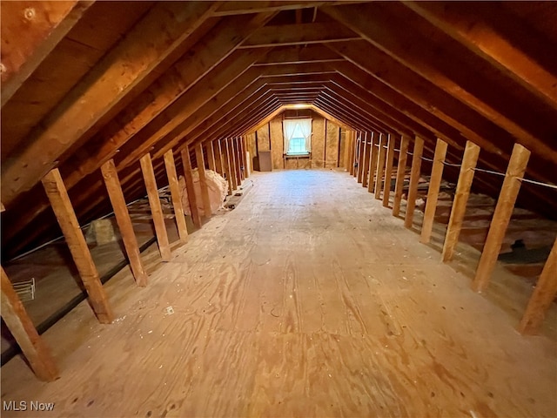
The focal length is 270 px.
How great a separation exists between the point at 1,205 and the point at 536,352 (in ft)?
9.92

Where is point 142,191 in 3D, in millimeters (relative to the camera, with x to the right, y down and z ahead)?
(-2691, -352, 5332)

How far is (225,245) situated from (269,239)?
1.81ft

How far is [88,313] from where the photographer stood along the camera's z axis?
2178 millimetres

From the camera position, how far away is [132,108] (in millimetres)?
1837

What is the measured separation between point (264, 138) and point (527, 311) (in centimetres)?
880

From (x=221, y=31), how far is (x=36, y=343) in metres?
2.14

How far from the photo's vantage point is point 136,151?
240 centimetres

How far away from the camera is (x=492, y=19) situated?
3.76ft

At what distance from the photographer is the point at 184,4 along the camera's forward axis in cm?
119

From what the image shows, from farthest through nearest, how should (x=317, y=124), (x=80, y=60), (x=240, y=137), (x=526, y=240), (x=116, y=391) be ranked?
(x=317, y=124) → (x=240, y=137) → (x=526, y=240) → (x=116, y=391) → (x=80, y=60)

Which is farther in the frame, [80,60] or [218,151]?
[218,151]

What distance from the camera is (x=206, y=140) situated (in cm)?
487

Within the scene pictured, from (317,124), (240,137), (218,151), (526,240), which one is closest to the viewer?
(526,240)

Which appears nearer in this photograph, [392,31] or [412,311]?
[392,31]

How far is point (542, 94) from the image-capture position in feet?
3.99

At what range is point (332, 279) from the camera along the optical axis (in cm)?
250

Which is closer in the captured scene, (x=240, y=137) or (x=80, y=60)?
(x=80, y=60)

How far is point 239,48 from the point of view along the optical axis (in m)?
2.20

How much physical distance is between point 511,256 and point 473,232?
547 mm

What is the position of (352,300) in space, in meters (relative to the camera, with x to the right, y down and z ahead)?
(0.60, 0.75, 2.19)

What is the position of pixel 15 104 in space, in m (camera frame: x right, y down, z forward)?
(-1.10, -0.44, 1.13)

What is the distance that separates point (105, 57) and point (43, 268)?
2.85 meters
